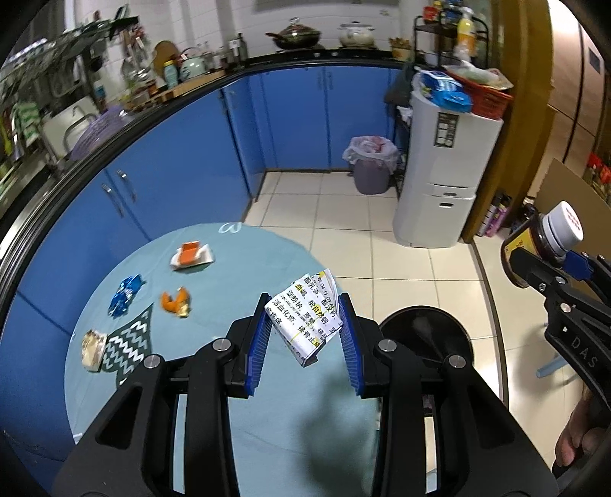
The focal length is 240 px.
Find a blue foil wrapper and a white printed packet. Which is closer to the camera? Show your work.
Blue foil wrapper: at (130, 285), depth ≈ 32.3 cm
White printed packet: at (302, 313), depth ≈ 10.4 cm
Compare the depths: 10.4 < 32.3
Closer to the camera: white printed packet
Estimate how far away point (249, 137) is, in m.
1.278
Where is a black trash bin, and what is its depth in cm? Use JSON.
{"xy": [427, 330], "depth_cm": 46.7}
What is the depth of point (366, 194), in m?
1.400
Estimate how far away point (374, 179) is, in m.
1.310
